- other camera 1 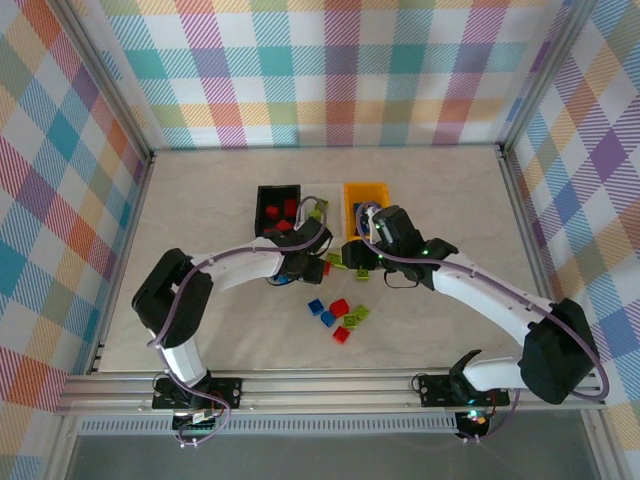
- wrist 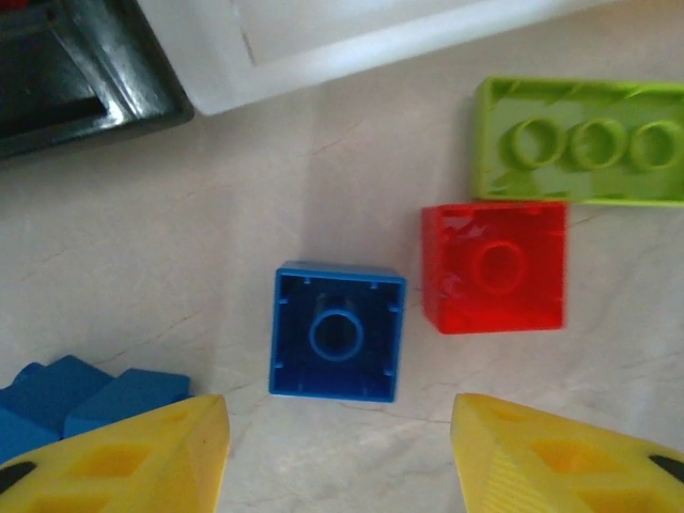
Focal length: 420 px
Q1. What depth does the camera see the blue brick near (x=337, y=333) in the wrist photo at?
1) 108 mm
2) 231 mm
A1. 1

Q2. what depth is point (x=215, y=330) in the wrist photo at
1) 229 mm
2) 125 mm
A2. 2

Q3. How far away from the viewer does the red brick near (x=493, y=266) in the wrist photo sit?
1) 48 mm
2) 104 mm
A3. 2

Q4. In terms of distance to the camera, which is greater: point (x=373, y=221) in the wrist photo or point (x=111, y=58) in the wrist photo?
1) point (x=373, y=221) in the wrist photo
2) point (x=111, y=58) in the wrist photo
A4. 1

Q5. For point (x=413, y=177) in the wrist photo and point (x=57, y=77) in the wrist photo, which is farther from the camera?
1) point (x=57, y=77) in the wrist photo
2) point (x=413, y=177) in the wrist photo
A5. 2

